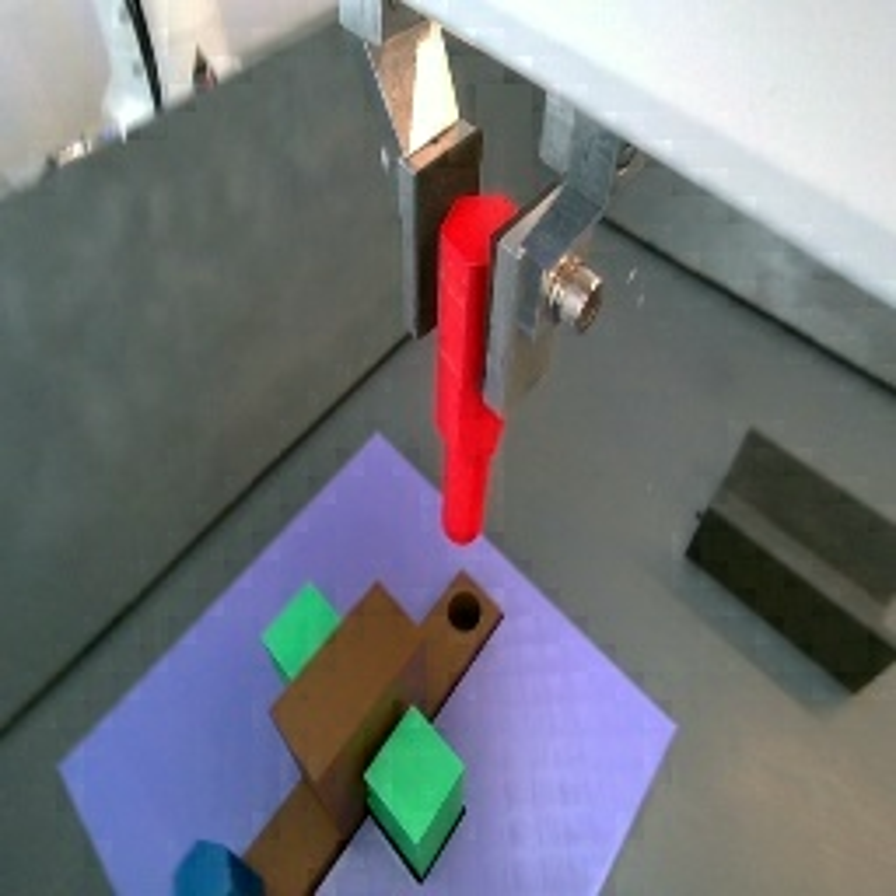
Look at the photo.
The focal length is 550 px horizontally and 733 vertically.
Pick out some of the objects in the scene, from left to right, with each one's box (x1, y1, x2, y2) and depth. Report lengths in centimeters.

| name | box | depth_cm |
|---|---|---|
| purple square board | [60, 438, 676, 896] | 28.1 |
| brown block | [245, 780, 354, 896] | 25.6 |
| green block | [262, 584, 340, 682] | 25.9 |
| brown block | [273, 584, 427, 833] | 21.6 |
| green block | [364, 707, 466, 878] | 22.2 |
| brown block | [420, 574, 504, 718] | 32.7 |
| black block | [686, 430, 896, 690] | 39.6 |

